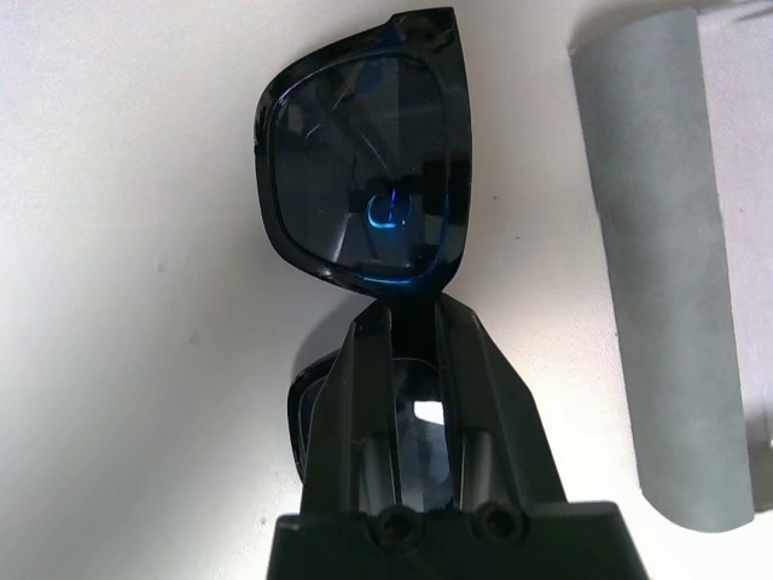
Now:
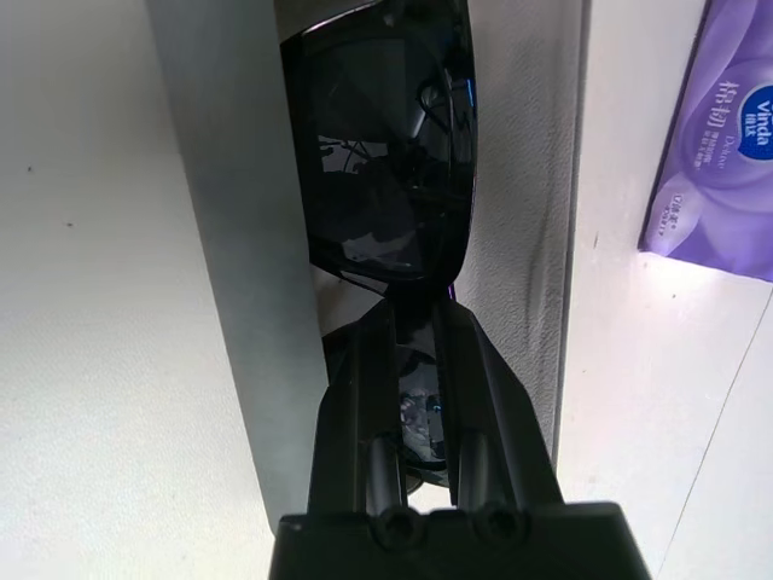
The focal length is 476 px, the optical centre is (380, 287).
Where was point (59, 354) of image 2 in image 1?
[519, 345]
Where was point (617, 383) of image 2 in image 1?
out of view
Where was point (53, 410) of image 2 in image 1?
hidden
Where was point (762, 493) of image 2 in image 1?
out of view
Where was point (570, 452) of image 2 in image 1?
out of view
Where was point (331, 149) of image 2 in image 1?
moved
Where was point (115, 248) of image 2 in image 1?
[561, 256]
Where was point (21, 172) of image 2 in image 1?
[507, 200]
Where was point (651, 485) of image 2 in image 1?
out of view
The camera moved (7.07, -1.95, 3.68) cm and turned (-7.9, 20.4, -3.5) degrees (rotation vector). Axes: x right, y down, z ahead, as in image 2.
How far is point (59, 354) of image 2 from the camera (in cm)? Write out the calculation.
In image 1: (519, 345)
Lens distortion: small
With the camera's turn undone = (519, 345) rotated by (7.9, -20.4, 3.5) degrees = (344, 280)
Parallax in x = 344 − 59 = 285 px
Pixels from centre = 344 − 380 = -36 px
Depth = (focal length × move right − pixels from centre × move ahead) ÷ parallax = (476 × 7.07 − (-36) × 3.68) ÷ 285 = (3365.32 − (-132.48)) ÷ 285 = 3497.8 ÷ 285 = 12.3 cm
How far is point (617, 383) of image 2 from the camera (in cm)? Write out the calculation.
In image 1: out of view, so can't triangulate
Estimated depth ≈ 25.9 cm
